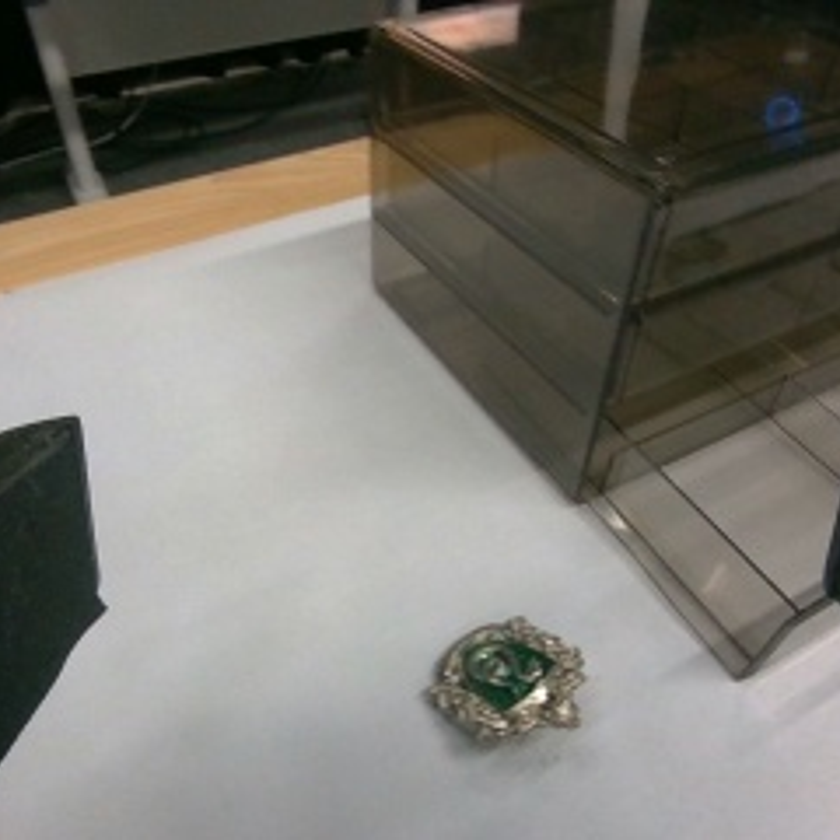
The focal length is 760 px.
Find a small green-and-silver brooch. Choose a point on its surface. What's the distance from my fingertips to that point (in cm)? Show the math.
Where the fingertips would meet: at (453, 471), depth ≈ 11.4 cm
Small green-and-silver brooch: at (509, 670), depth ≈ 18.6 cm
Forward = object depth - fingertip depth = 18.6 - 11.4 = 7.2 cm
Right of the fingertips ≈ 2.0 cm
Down from the fingertips ≈ 5.4 cm
Straight-line distance = √(forward² + right² + down²) = √(7.2² + 2.0² + 5.4²) = 9.2 cm
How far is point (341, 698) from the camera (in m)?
0.190
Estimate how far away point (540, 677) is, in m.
0.182
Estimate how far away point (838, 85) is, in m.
0.205
